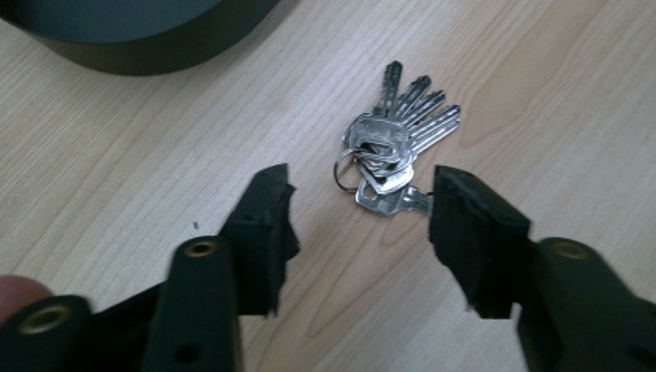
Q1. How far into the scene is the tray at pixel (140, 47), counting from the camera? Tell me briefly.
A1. Roughly 134 millimeters from the viewpoint.

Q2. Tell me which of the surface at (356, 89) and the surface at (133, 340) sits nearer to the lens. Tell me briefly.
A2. That's the surface at (133, 340).

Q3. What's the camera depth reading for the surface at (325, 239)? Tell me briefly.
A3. Maybe 149 millimeters.

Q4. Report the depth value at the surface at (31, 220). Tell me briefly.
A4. Around 151 millimeters.

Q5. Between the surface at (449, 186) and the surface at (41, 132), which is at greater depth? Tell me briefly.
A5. The surface at (41, 132) is more distant.

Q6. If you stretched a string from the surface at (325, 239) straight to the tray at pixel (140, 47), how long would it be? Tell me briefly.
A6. Just about 110 millimeters.

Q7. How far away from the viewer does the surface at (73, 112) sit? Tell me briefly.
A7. Somewhere near 157 millimeters.

